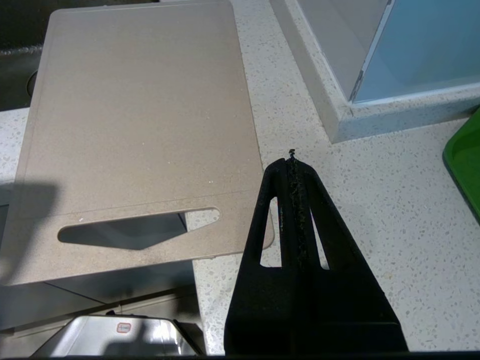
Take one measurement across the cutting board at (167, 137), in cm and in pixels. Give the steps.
True span ≈ 25.2 cm
Endpoints: (21, 148), (255, 131)
Span in the image = √((255 - 21)² + (148 - 131)²) = 235 px
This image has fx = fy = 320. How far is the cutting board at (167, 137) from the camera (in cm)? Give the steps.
Distance = focal length · true span / span in the image = 320 · 25.2 / 235 = 34.3 cm
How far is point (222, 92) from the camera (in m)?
0.380
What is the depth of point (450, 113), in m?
0.355
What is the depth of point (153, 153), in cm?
33.9
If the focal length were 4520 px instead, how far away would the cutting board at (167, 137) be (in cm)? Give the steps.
Distance = focal length · true span / span in the image = 4520 · 25.2 / 235 = 484.7 cm
